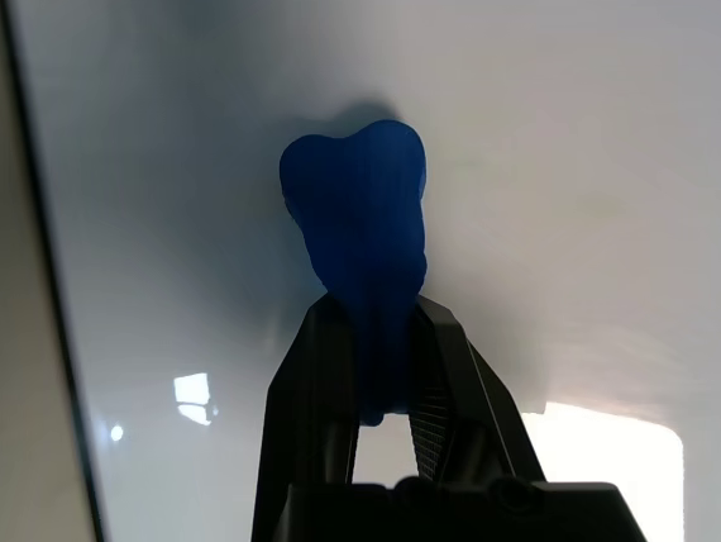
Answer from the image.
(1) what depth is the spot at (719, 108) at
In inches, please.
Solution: Somewhere near 5.7 inches.
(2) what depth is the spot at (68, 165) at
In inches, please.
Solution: Somewhere near 5.7 inches.
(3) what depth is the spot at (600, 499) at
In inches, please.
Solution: Somewhere near 2.7 inches.
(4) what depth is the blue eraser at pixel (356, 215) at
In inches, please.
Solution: Somewhere near 5.0 inches.
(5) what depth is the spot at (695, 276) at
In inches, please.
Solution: Somewhere near 6.2 inches.
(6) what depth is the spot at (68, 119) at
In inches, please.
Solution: Somewhere near 5.6 inches.
